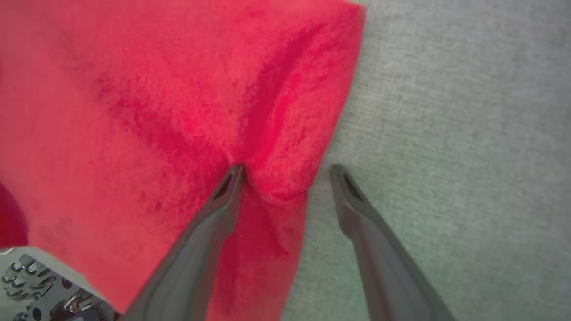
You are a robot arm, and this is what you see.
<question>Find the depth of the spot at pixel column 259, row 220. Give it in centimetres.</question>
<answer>10.6</answer>
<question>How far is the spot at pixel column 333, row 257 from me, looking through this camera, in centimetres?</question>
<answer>10.1</answer>
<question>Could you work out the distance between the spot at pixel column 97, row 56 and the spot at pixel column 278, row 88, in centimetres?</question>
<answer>10.7</answer>
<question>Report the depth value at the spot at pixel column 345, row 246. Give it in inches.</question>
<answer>3.9</answer>
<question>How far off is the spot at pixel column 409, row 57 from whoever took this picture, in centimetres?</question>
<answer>9.0</answer>
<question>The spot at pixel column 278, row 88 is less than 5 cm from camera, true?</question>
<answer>no</answer>
